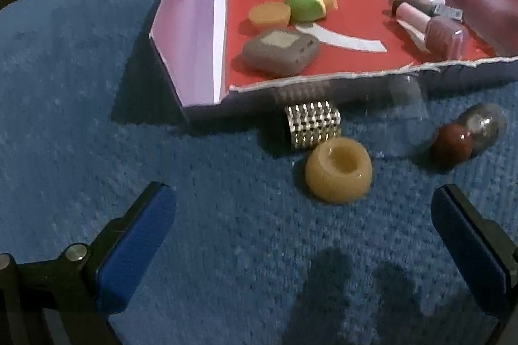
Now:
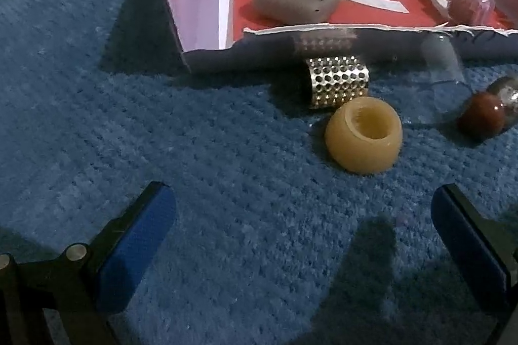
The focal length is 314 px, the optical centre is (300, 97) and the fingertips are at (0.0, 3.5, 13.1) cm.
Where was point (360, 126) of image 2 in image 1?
[334, 162]
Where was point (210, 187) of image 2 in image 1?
[209, 219]
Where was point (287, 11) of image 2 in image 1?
[270, 64]
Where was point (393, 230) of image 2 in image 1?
[365, 251]
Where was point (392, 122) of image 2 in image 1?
[362, 158]
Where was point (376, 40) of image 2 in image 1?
[347, 86]
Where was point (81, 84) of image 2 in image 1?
[95, 133]
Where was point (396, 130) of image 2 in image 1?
[366, 165]
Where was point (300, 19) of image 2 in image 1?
[282, 70]
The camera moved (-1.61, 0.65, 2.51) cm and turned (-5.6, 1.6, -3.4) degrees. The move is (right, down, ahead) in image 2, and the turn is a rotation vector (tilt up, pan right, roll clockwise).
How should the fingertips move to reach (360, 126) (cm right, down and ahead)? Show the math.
In image 1: (334, 162)
Lens distortion: small
Corrected for the turn = (334, 162) rotated by (5.6, -1.6, 3.4) degrees = (322, 132)
Disparity in x = 322 − 360 = -38 px
Pixels from centre = 322 − 300 = 22 px
Depth = (focal length × move right − pixels from centre × move ahead) / disparity = (314 × (-1.61) − 22 × 2.51) / (-38) = (-505.54 − 55.22) / (-38) = -560.76 / (-38) = 14.8 cm
Right of the camera = (x − centre x) × depth / focal length = (360 − 300) × 14.8 / 314 = 2.8 cm
Down from the camera = (y − centre y) × depth / focal length = (126 − 97) × 14.8 / 314 = 1.4 cm
From the fingertips = (right, down, depth) − fingertips = (2.8, 1.4, 14.8) − (0.0, 3.5, 13.1) = (2.8, -2.1, 1.7) cm
Would the fingertips close on that exact spot? no
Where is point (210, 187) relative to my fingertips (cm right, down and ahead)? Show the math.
In image 1: (209, 219)
Lens distortion: too large to triangulate
Depth ≈ 12.7 cm
Right of the camera ≈ -3.9 cm
Down from the camera ≈ 3.9 cm
From the fingertips = (right, down, depth) − fingertips = (-3.9, 3.9, 12.7) − (0.0, 3.5, 13.1) = (-3.9, 0.4, -0.4) cm
Would the fingertips close on that exact spot? maybe
